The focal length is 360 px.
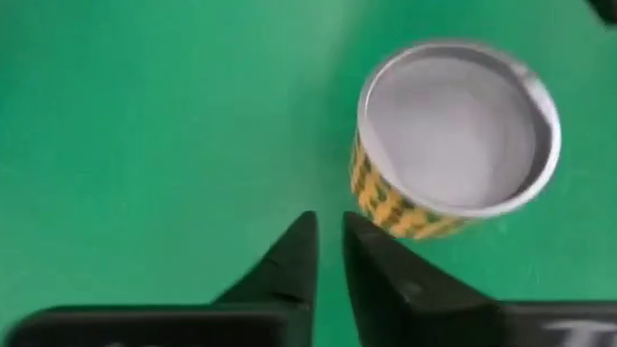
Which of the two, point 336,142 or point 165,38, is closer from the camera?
point 336,142

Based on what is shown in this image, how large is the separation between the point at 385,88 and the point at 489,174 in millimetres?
46

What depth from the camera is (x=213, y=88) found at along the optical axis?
19.1 cm

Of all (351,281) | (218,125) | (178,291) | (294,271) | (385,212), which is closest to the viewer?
(294,271)

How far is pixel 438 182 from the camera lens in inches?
4.77

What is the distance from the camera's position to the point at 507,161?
12.2cm

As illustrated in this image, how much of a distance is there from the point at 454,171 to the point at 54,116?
19.3cm

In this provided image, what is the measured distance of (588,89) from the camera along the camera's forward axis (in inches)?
7.33

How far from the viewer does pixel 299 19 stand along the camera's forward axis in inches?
8.00

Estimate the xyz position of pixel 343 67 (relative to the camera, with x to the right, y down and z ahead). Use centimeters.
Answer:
(1.8, -5.6, 19.2)

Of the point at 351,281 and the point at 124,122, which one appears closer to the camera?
the point at 351,281

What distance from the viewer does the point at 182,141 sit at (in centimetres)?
18.2

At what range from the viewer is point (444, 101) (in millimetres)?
131

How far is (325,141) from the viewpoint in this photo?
180 millimetres

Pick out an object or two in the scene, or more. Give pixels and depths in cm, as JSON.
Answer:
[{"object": "can", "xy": [455, 133], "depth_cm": 12.7}]

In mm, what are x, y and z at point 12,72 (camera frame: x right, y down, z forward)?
(-161, -55, 197)

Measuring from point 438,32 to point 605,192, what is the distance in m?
0.112

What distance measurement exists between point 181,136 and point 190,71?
38 mm
